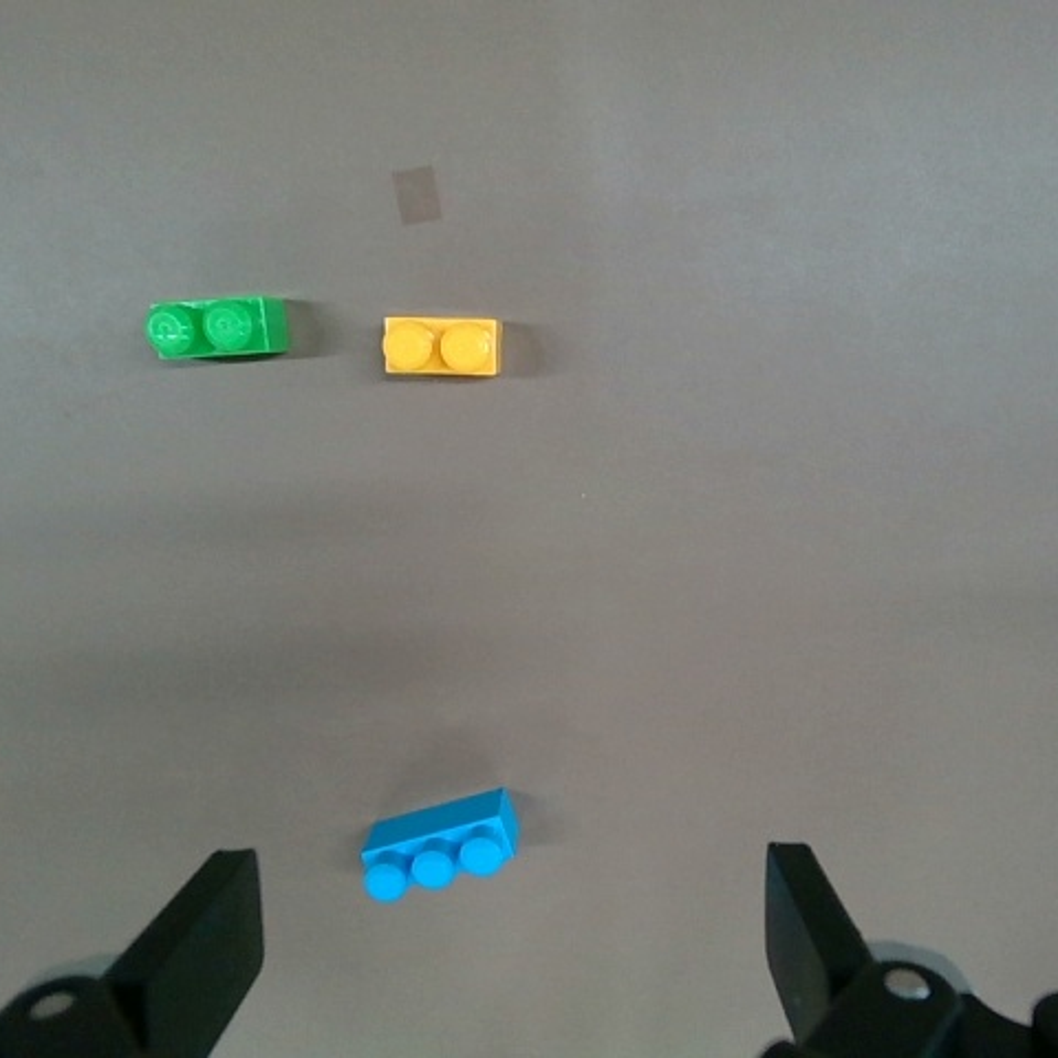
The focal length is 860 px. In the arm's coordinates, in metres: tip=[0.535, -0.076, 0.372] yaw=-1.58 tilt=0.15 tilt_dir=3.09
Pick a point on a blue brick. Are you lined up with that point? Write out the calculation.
Blue brick: pixel (439, 843)
Spot straight below the gripper: (557, 497)
Offset right in the picture ~ -0.080 m
Offset up in the picture ~ -0.218 m
Picture right, in the arm's axes = (cos(yaw), sin(yaw)) = (cos(-1.58), sin(-1.58)) = (-0.009, -1.000)
Picture up, in the arm's axes = (-sin(yaw), cos(yaw)) = (1.000, -0.009)
Move = offset right * picture right + offset up * picture up = -0.080 * (-0.009, -1.000) + (-0.218) * (1.000, -0.009) = (-0.217, 0.082) m
Goal = tip + move = (0.535, -0.076) + (-0.217, 0.082) = (0.318, 0.006) m
Length of the move = sqrt((-0.217)**2 + 0.082**2) = 0.232 m
Lined up (within 0.02 m)? 0.232 >= 0.02, so no
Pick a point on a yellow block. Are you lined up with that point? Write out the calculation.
Yellow block: pixel (441, 344)
Spot straight below the gripper: (557, 497)
Offset right in the picture ~ -0.061 m
Offset up in the picture ~ 0.094 m
Picture right, in the arm's axes = (cos(yaw), sin(yaw)) = (cos(-1.58), sin(-1.58)) = (-0.009, -1.000)
Picture up, in the arm's axes = (-sin(yaw), cos(yaw)) = (1.000, -0.009)
Move = offset right * picture right + offset up * picture up = -0.061 * (-0.009, -1.000) + 0.094 * (1.000, -0.009) = (0.095, 0.060) m
Goal = tip + move = (0.535, -0.076) + (0.095, 0.060) = (0.630, -0.016) m
Length of the move = sqrt(0.095**2 + 0.060**2) = 0.112 m
Lined up (within 0.02 m)? 0.112 >= 0.02, so no
